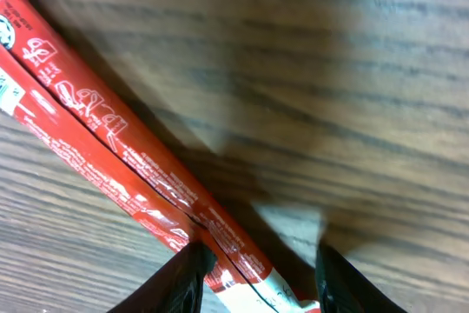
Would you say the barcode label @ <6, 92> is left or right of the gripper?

left

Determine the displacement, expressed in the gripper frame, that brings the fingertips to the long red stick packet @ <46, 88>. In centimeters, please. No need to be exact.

6 to the left, then 6 up, then 0 forward

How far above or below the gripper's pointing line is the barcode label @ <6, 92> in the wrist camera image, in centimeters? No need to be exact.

5 up

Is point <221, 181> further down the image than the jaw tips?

no

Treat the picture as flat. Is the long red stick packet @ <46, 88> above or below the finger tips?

above

